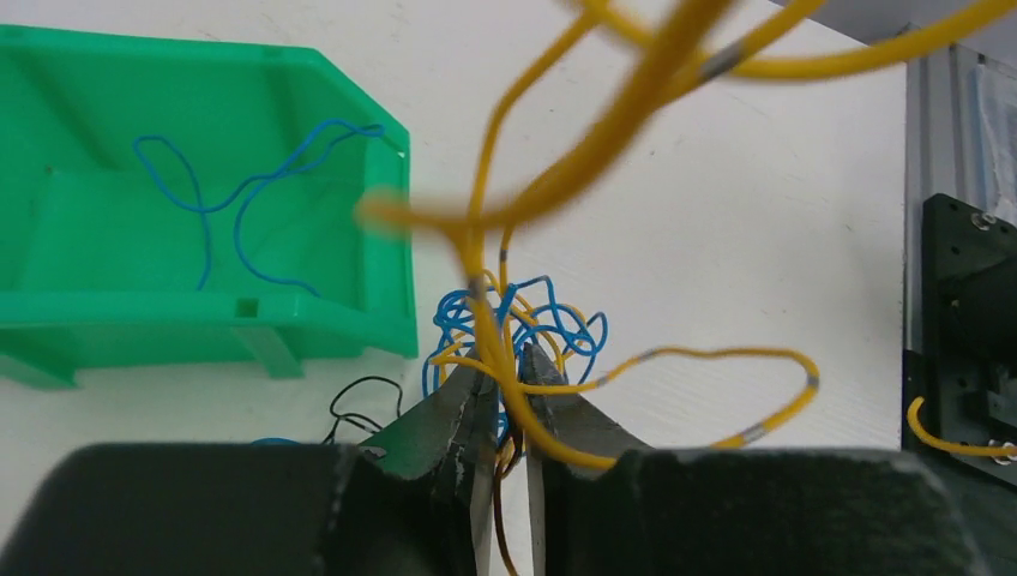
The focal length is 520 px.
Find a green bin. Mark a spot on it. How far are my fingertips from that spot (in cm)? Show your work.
Where the fingertips would meet: at (511, 362), depth ≈ 14.9 cm
Green bin: at (103, 303), depth ≈ 15.7 cm
Forward = object depth − fingertip depth = 15.7 − 14.9 = 0.8 cm
Right of the fingertips ≈ -12.5 cm
Down from the fingertips ≈ -1.7 cm
Straight-line distance = √(forward² + right² + down²) = √(0.8² + (-12.5)² + (-1.7)²) = 12.6 cm
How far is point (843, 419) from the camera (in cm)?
28.9
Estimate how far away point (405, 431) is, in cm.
8.3
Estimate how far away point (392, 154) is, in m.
0.252
